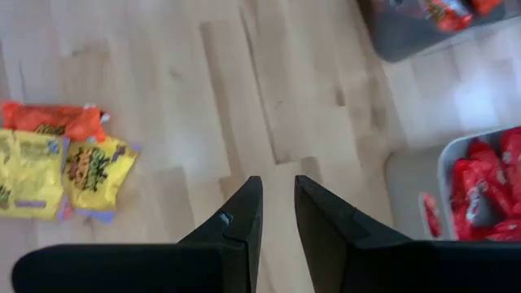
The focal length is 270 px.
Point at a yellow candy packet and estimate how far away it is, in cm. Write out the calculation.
Pixel: (33, 151)
Edges: (30, 217), (34, 134)
Apparent size = √((34 - 30)² + (217 - 134)²) = 83 px
Physical size ≈ 7.0 cm
Distance from the camera = focal length · physical size / apparent size = 270 · 7.0 / 83 = 22.8 cm
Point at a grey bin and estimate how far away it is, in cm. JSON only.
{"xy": [418, 169], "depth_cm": 22.2}
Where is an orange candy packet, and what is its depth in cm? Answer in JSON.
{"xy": [71, 121], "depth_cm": 22.2}
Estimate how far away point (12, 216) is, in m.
0.223
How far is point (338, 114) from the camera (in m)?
0.276
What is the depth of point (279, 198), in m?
0.261
